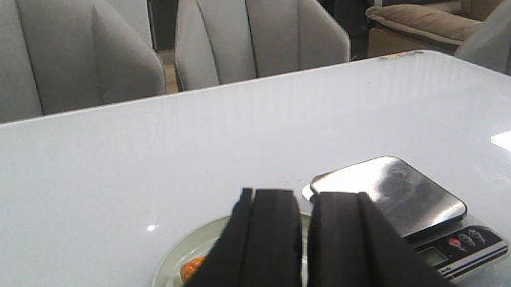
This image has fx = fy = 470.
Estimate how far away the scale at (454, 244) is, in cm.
52.1
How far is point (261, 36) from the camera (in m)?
1.29
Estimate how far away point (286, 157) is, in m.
0.69
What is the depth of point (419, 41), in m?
1.80
